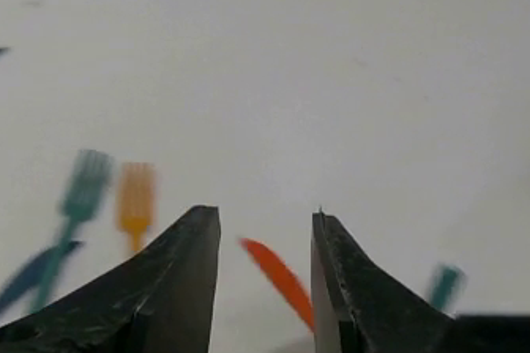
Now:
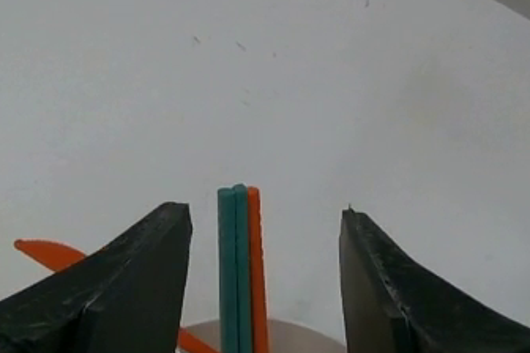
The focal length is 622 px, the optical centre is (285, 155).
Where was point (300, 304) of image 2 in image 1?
hidden
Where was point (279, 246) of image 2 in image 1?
hidden
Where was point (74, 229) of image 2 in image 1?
[229, 208]
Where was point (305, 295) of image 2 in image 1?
hidden
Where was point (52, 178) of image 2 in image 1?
[220, 158]
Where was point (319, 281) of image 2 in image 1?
hidden
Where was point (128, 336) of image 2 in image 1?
on the gripper
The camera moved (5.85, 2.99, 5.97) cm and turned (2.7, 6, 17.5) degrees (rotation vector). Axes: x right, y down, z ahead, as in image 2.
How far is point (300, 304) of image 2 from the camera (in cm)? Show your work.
In image 1: hidden, so can't triangulate
Estimated depth ≈ 36.9 cm
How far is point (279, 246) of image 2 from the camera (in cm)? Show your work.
In image 1: hidden, so can't triangulate
Estimated depth ≈ 39.2 cm
